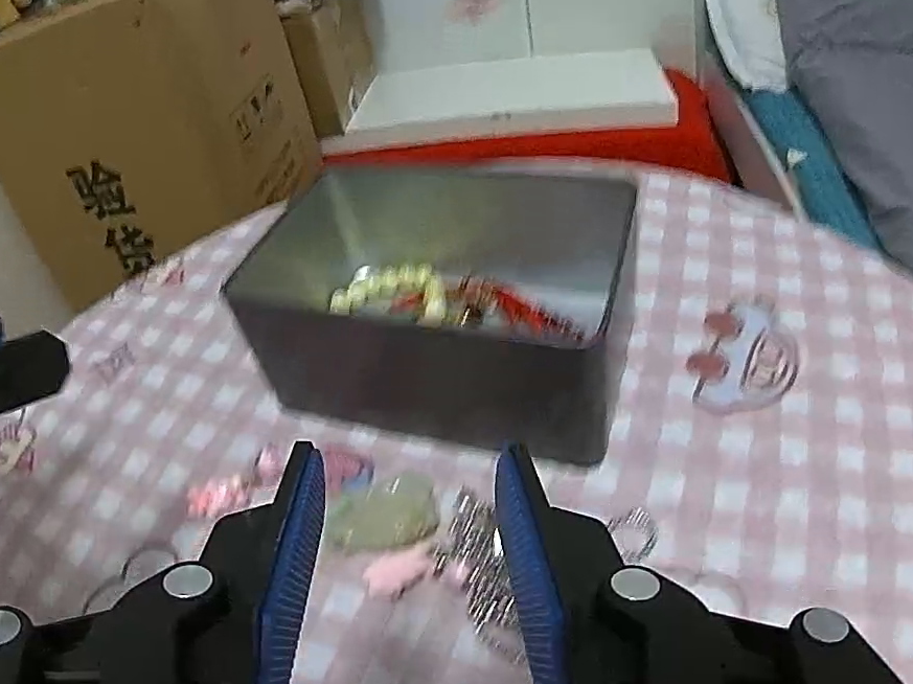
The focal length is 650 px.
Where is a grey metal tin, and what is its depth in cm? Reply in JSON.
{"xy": [438, 371], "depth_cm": 21.4}
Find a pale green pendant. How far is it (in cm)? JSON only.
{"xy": [386, 508], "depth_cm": 22.8}
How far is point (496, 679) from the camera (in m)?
0.17
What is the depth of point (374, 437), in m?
0.26
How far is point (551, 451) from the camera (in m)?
0.22
